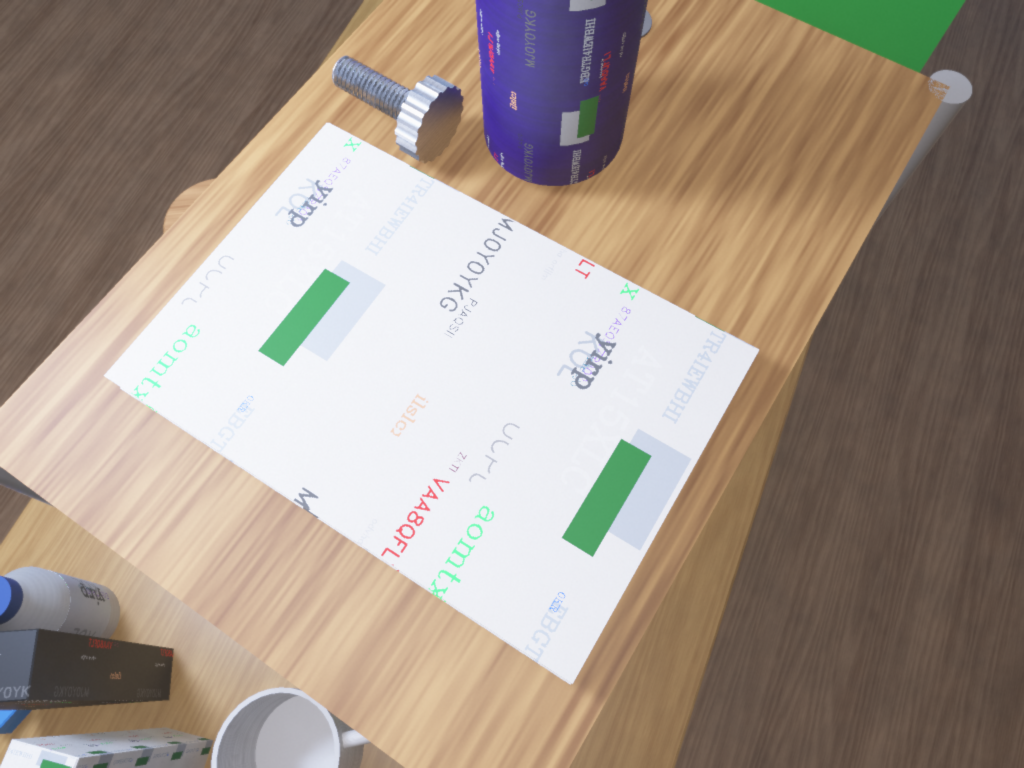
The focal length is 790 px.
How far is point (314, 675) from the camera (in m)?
0.30
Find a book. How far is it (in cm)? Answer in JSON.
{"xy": [443, 390], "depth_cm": 32.4}
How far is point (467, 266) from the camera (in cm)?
34.6
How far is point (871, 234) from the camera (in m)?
1.42
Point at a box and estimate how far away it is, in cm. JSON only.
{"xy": [79, 670], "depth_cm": 46.5}
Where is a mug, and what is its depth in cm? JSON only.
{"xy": [286, 734], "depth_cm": 56.8}
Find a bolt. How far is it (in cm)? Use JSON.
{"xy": [414, 109], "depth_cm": 35.2}
